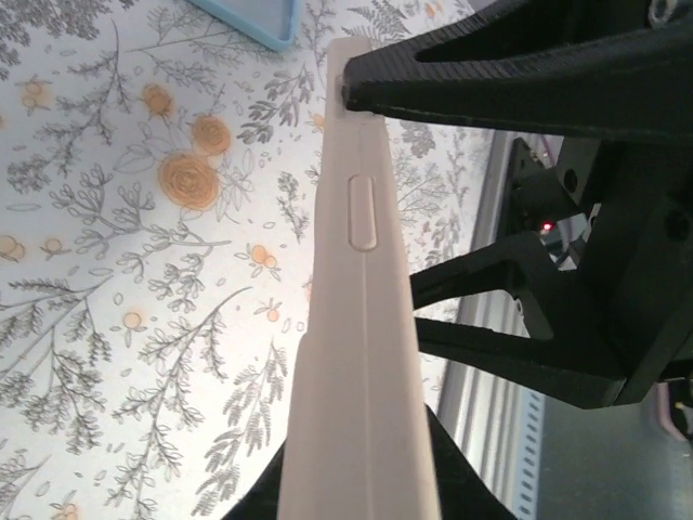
Which is farther away in this picture, pixel (80, 290) or pixel (472, 156)?

pixel (472, 156)

Less than 18 in between the lens and pixel (5, 202)?

yep

Guess how far pixel (261, 251) is from the lens. Measure in inches. A rough figure will do. Digits only.

13

Looking at this photo, would you say pixel (186, 104) is nearer to the camera than pixel (30, 74)?

nope

Please tell me the depth of pixel (53, 323) as seen from the camera. Measure in inches. A rough figure will do. Digits only.

9

Not the pixel distance, the real one: how far is pixel (261, 251) from pixel (80, 290)? Measure in inches. A rough figure will do. Digits only.

4

